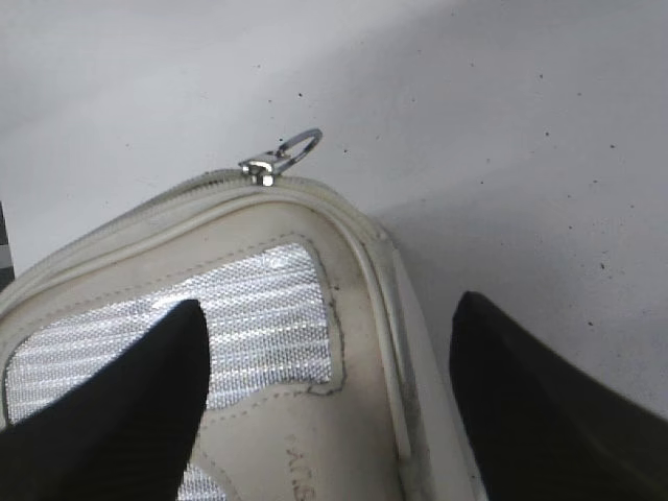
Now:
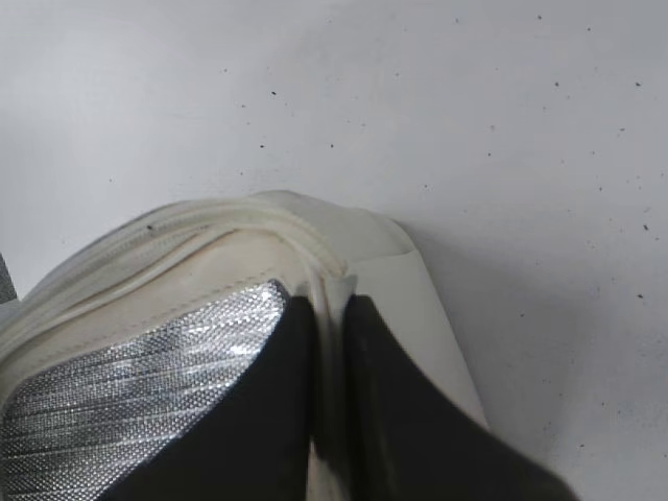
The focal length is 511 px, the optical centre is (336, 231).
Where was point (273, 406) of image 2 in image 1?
on the gripper
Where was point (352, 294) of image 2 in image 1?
moved
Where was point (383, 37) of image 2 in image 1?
[407, 66]
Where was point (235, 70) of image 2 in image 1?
[267, 68]
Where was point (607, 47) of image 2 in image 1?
[592, 111]
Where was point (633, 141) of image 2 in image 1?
[601, 191]
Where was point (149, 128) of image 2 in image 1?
[175, 105]
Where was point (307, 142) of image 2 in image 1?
[323, 144]
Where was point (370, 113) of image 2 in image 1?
[384, 128]
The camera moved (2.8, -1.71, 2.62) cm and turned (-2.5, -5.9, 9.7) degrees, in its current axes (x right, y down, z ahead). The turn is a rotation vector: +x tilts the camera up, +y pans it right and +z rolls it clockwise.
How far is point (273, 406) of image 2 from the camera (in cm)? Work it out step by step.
Same point in image 1: it moves with the camera, so can't triangulate
Estimated depth ≈ 7.6 cm
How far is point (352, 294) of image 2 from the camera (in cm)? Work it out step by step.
Same point in image 1: it moved, so can't triangulate
Estimated depth ≈ 11.8 cm
